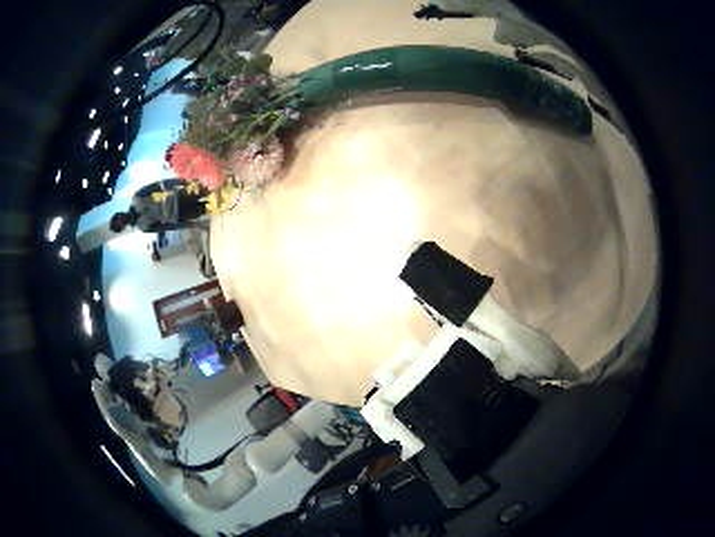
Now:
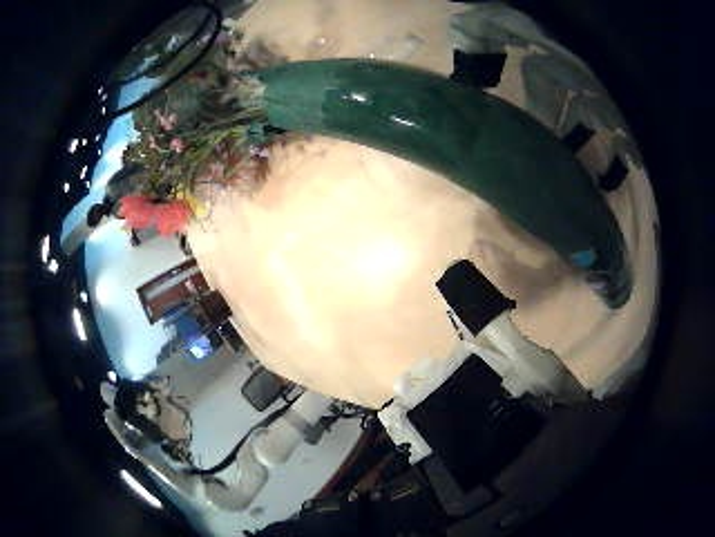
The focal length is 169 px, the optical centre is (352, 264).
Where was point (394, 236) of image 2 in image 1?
[363, 206]
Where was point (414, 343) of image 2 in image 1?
[391, 302]
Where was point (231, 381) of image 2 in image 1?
[236, 403]
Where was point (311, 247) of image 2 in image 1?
[312, 229]
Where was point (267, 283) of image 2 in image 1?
[278, 273]
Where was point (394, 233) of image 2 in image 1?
[363, 205]
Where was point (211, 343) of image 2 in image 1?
[221, 360]
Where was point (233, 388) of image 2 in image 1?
[237, 409]
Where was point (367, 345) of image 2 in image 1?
[355, 315]
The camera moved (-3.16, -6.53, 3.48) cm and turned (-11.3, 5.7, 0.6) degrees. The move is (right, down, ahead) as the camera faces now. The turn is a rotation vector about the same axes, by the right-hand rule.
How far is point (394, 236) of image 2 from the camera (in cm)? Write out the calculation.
Match in image 1: (363, 206)
Lens distortion: small
With the camera's turn undone = (363, 206) rotated by (11.3, -5.7, -0.6) degrees = (346, 166)
Parallax in y = 166 - 236 = -70 px
Pixels from centre = 166 - 264 = -98 px
Depth = (focal length * move down - pixels from centre * move ahead) / parallax = (169 * (-6.53) - (-98) * 3.48) / (-70) = (-1103.57 - (-341.04)) / (-70) = -762.53 / (-70) = 10.9 cm
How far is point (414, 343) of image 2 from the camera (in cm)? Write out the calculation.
Match in image 1: (391, 302)
Lens distortion: too large to triangulate
Depth by eye: about 13.4 cm
